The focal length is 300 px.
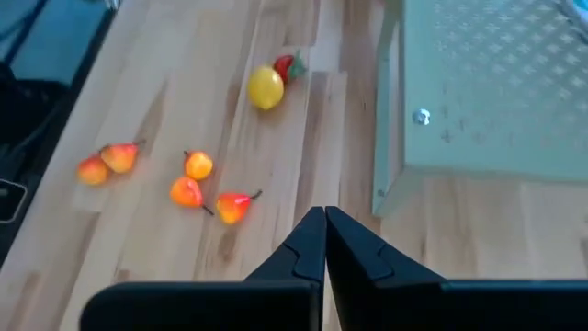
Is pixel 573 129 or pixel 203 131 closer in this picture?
pixel 573 129

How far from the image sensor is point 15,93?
1.359ft

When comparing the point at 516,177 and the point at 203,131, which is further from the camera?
the point at 203,131

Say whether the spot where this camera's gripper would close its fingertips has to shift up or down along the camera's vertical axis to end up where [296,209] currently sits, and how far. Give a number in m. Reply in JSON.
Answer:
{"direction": "down", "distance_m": 0.027}

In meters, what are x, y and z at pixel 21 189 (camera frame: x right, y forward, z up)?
(-0.320, 0.337, -0.028)

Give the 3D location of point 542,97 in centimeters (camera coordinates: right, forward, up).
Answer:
(13.2, 16.0, 3.7)

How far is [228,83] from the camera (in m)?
0.381

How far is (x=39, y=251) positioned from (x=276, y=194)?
0.891 ft

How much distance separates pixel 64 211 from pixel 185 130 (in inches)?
6.52

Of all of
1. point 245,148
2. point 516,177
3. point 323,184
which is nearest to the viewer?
point 516,177

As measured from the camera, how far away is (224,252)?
0.998 feet

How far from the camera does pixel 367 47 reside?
1.241 feet

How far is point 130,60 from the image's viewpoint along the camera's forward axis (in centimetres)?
41.5

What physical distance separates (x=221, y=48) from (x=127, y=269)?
29.5cm

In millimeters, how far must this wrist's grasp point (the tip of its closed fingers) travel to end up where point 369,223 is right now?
202

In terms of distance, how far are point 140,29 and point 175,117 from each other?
0.173m

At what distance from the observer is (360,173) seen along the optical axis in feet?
1.044

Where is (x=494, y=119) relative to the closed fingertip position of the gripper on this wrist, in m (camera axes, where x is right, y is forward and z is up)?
(0.094, 0.050, 0.043)

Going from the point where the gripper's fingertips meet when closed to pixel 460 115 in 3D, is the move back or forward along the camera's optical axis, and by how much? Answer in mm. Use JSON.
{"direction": "forward", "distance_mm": 53}

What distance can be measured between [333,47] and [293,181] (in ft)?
0.616

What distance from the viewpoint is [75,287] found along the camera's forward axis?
1.011 feet

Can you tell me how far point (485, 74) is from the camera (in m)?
0.170

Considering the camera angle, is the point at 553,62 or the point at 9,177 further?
the point at 9,177

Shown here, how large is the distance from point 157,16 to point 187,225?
0.327 meters

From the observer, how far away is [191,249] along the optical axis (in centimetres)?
30.9

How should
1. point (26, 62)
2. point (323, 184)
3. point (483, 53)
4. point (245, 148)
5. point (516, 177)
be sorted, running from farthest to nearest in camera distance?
point (26, 62), point (245, 148), point (323, 184), point (483, 53), point (516, 177)

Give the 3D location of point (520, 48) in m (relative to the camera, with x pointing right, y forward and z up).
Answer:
(0.130, 0.174, 0.069)
